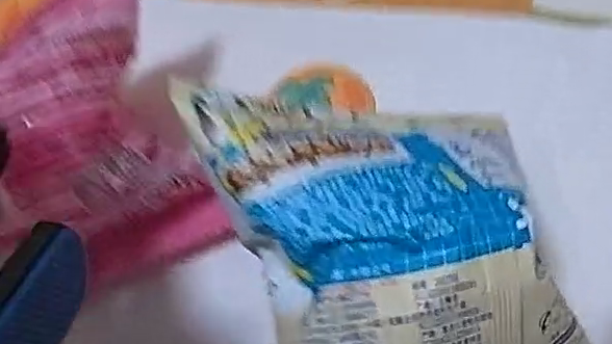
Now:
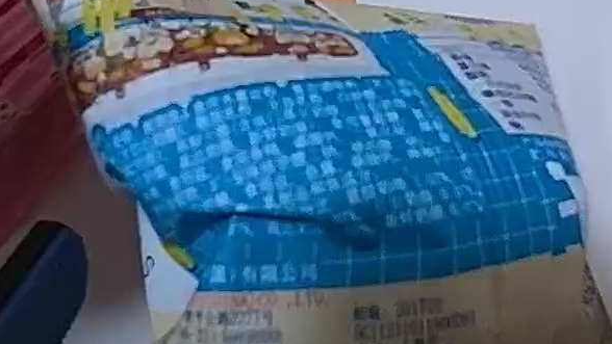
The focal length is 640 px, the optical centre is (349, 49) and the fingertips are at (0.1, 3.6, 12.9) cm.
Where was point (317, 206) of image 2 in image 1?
[388, 231]
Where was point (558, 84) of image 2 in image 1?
[517, 151]
